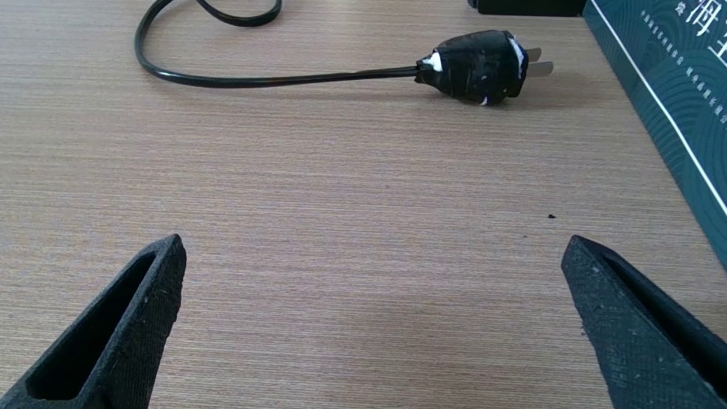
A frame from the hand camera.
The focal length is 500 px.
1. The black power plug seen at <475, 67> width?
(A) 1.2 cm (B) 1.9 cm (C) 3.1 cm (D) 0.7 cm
C
